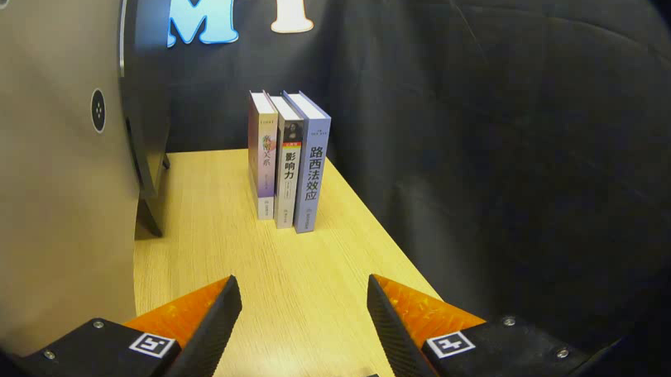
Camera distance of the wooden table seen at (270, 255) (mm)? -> It's roughly 449 millimeters from the lens.
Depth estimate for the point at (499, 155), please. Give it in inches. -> Looks like 25.8 inches.
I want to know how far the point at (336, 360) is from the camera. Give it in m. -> Depth: 0.301 meters.
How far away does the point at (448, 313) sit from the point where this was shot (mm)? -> Estimated at 100 millimeters.
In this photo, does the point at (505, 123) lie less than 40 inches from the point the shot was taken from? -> Yes.
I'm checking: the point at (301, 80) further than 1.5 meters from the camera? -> No.
